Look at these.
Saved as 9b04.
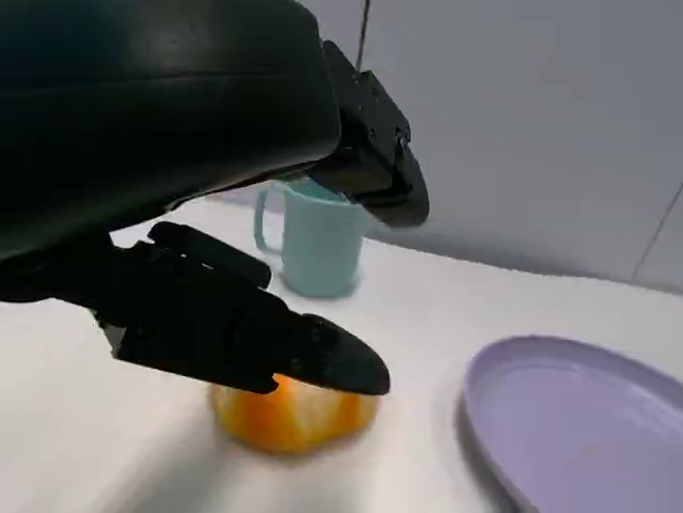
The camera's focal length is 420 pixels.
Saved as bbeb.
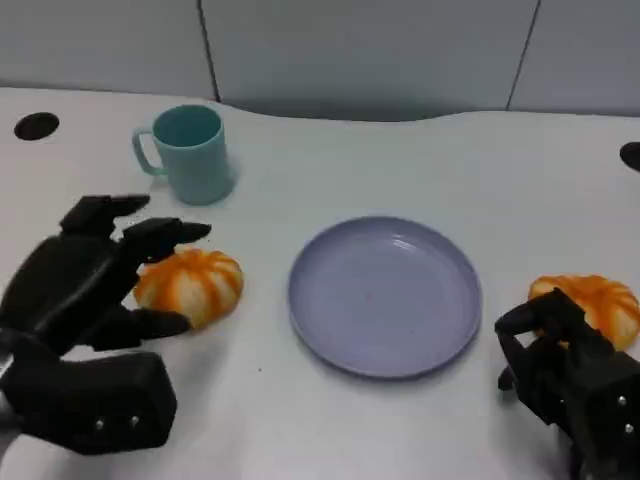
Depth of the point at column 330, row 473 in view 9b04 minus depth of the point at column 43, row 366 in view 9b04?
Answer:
-4.8 cm
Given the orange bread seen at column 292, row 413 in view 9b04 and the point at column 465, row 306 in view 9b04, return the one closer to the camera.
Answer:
the orange bread seen at column 292, row 413 in view 9b04
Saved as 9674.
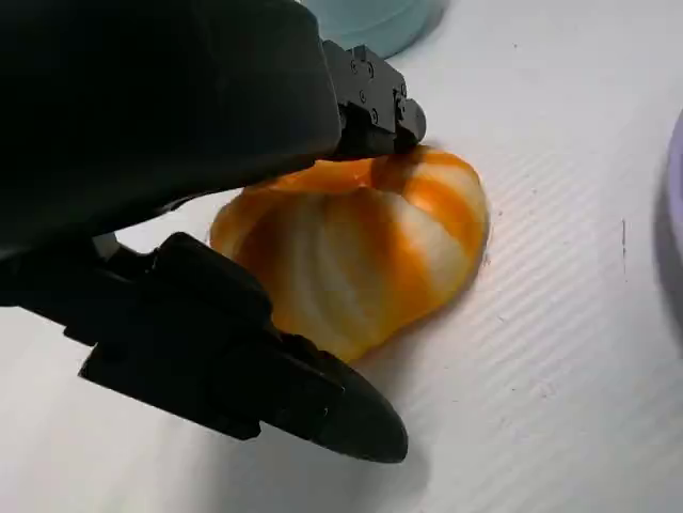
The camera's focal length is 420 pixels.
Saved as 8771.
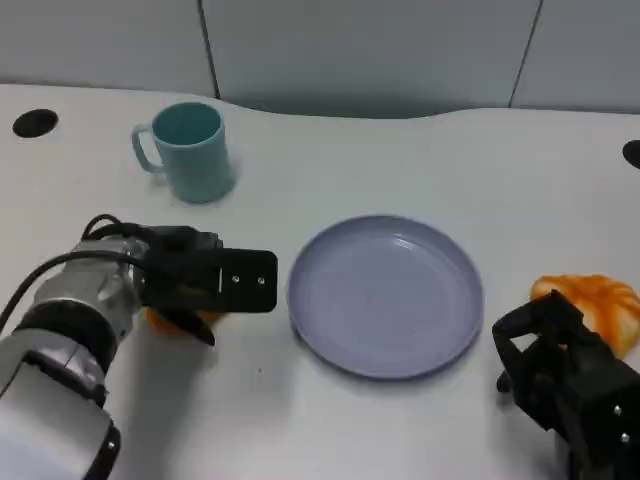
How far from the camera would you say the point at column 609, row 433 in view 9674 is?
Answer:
11.7 cm
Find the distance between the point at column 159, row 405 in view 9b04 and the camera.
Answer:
25.0 cm
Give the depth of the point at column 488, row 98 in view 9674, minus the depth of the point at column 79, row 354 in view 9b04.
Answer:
-8.3 cm
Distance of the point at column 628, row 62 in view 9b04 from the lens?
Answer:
38.4 cm
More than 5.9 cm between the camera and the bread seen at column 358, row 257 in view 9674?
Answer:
yes
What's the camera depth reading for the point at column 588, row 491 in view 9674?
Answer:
11.4 cm
